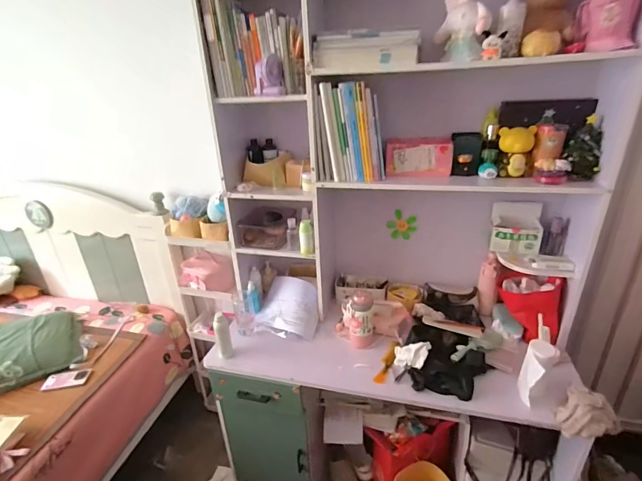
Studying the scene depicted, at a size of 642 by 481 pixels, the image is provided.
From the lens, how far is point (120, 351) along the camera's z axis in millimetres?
1464

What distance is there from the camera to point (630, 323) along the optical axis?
3.947ft

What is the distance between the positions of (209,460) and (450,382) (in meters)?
1.218

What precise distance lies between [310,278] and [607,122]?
1105 mm

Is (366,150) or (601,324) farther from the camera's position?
(601,324)

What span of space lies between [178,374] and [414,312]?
3.649ft

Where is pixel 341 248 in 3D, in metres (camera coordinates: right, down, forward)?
(0.082, 0.032, 1.395)

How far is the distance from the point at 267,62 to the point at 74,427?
1368 millimetres

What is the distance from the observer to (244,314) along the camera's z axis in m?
1.274

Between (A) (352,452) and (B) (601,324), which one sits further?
(A) (352,452)

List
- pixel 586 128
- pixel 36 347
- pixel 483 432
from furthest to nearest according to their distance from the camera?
pixel 36 347 > pixel 483 432 > pixel 586 128

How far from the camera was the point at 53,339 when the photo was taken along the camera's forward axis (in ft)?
4.778

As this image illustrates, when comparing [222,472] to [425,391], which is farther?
[222,472]

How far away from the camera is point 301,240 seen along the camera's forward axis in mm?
1218

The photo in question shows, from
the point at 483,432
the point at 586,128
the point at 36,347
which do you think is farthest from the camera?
the point at 36,347

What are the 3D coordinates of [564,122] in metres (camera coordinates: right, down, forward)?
(0.703, -0.342, 1.007)

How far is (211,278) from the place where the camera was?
4.791 feet

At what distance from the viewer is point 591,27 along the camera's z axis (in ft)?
2.779

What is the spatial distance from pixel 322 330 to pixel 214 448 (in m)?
0.888

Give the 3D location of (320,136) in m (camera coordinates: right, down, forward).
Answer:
(-0.001, -0.317, 1.065)

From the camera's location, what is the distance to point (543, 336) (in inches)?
41.85

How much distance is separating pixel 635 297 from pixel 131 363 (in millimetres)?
1880

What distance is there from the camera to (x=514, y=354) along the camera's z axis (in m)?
1.092
